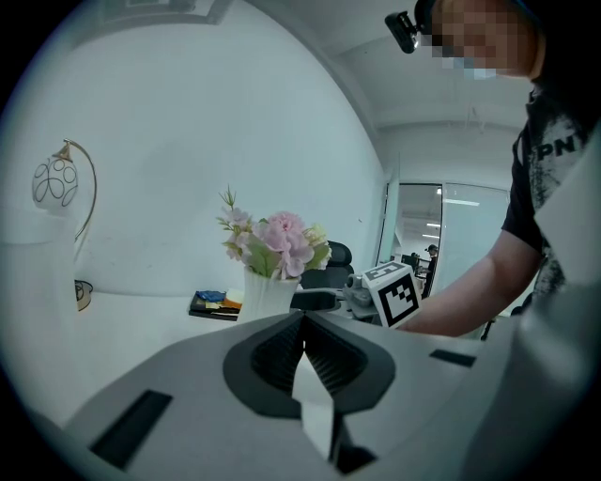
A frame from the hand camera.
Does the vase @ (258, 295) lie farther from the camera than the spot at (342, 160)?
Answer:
no
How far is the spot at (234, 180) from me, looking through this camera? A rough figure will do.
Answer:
about 0.48 metres
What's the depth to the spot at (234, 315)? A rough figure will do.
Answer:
about 0.38 metres
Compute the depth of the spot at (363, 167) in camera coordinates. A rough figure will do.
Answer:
about 1.34 metres
